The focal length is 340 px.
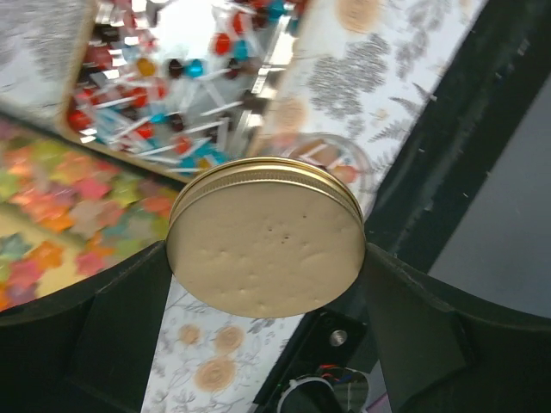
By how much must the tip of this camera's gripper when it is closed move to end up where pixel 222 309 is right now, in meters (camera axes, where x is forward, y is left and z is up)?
(0.004, 0.020, -0.027)

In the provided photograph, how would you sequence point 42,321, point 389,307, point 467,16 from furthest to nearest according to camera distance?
point 467,16 > point 389,307 > point 42,321

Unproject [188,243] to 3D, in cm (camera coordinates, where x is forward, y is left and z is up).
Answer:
(13.1, 3.1, -1.3)

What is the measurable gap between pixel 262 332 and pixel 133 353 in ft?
0.803

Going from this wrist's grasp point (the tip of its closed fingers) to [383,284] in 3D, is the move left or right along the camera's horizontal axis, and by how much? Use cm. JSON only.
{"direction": "right", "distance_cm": 4.2}

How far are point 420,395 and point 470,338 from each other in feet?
0.107

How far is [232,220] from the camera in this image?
0.408 feet

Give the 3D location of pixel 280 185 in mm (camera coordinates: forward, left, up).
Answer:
(116, -4, 8)

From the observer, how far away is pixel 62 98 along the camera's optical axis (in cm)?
22.4

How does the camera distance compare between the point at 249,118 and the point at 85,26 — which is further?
the point at 249,118

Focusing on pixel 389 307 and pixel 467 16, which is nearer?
pixel 389 307

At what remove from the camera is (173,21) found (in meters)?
0.230

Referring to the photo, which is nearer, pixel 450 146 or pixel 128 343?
pixel 128 343

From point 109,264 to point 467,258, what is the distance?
38.8cm

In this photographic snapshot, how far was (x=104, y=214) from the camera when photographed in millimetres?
248

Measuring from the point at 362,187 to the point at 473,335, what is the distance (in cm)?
27.0

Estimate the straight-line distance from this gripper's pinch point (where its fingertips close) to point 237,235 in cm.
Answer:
2.5

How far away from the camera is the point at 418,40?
0.999 ft

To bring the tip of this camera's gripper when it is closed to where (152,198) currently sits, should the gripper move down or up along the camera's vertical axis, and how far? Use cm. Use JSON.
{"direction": "up", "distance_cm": 2.7}

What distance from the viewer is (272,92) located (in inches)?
10.83

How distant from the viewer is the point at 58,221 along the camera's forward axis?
244mm

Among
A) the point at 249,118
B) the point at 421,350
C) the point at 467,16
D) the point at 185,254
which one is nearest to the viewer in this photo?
the point at 421,350

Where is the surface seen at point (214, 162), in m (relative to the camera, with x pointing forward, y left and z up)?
(0.268, 0.043, 0.038)

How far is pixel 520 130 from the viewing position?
373mm

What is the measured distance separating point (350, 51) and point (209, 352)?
0.303 m

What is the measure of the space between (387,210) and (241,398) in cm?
24.7

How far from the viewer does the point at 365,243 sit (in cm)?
13.4
